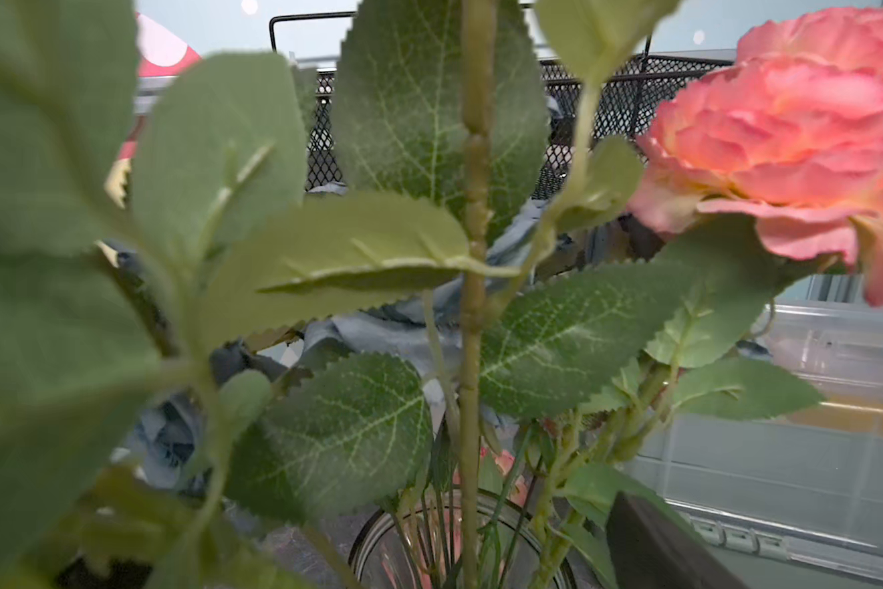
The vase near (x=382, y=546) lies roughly 2 cm from the fingertips.
